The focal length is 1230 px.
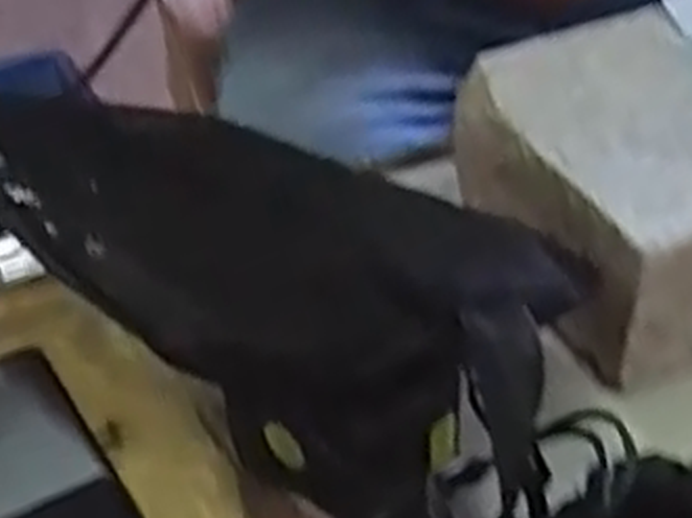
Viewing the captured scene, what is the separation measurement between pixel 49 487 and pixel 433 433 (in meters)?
0.131

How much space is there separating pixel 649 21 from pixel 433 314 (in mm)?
236

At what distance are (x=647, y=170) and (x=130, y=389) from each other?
0.228 meters

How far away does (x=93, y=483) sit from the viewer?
411mm

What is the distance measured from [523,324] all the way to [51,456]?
0.167 metres

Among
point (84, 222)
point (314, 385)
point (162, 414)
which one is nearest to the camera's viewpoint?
point (314, 385)

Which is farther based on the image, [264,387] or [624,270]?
[624,270]

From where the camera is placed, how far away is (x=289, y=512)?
456 millimetres

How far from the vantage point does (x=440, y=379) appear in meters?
0.394

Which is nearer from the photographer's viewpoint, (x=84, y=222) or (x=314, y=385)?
(x=314, y=385)

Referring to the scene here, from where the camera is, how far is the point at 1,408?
0.433 m

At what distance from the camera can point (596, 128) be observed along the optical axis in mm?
500

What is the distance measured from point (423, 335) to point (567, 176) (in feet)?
0.429

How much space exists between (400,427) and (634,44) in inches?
8.87

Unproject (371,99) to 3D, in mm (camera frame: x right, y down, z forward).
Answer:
(15, -96, 741)

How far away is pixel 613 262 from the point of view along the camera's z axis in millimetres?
464

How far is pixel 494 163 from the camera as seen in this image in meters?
0.518

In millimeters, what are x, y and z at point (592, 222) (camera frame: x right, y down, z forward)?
(93, -14, 471)

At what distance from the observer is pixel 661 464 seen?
0.394 meters

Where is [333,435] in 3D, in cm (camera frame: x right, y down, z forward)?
(-0.4, 6.0, 41.7)

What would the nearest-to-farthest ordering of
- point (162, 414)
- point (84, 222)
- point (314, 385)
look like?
point (314, 385)
point (84, 222)
point (162, 414)

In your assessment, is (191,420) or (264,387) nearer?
(264,387)

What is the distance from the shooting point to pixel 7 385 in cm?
43.9
